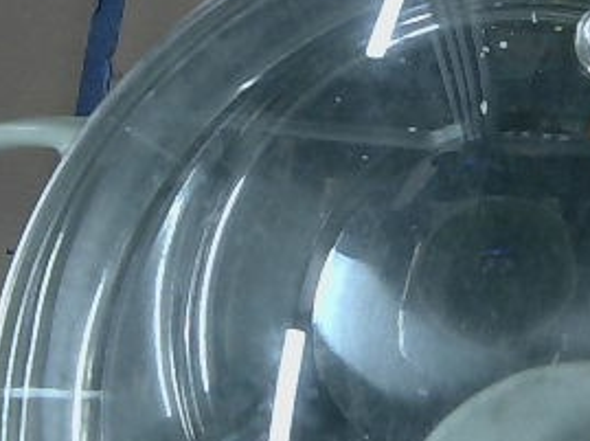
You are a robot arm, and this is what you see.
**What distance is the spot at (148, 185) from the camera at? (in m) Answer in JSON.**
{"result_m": 0.219}

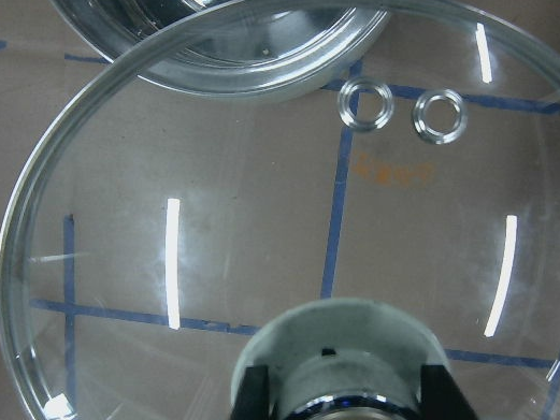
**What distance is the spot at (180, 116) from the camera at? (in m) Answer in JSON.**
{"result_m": 0.444}

